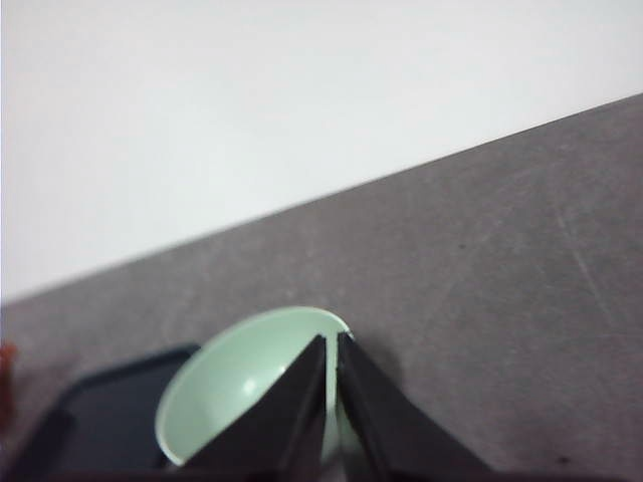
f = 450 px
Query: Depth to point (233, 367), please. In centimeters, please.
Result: Around 36.2 cm
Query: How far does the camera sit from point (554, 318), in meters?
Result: Around 0.330 m
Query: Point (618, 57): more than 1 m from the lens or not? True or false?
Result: False
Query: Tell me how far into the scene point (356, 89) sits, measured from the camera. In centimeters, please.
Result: Around 68.2 cm
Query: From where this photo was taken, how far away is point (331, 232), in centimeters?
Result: Around 60.8 cm
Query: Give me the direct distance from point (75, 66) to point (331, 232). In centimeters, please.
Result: Around 45.4 cm
